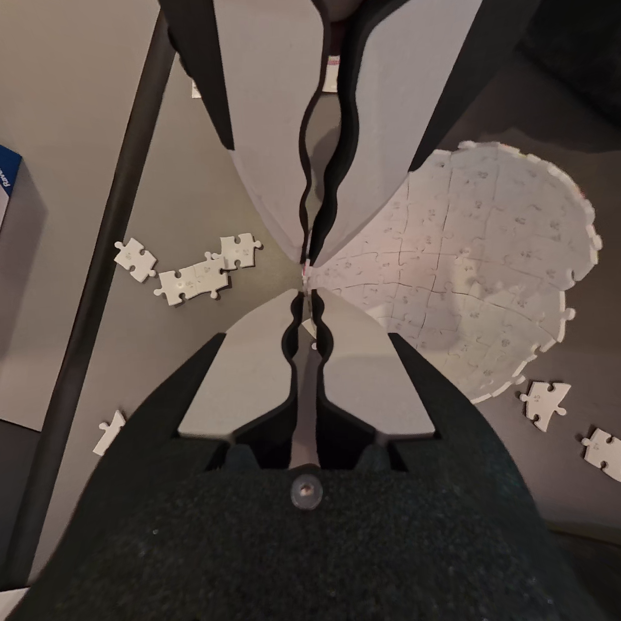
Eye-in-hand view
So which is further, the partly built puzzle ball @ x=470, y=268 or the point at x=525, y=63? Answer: the point at x=525, y=63
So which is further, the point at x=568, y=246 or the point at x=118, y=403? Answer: the point at x=118, y=403
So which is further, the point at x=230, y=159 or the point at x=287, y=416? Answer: the point at x=230, y=159
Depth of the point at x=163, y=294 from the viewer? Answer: approximately 22.1 centimeters
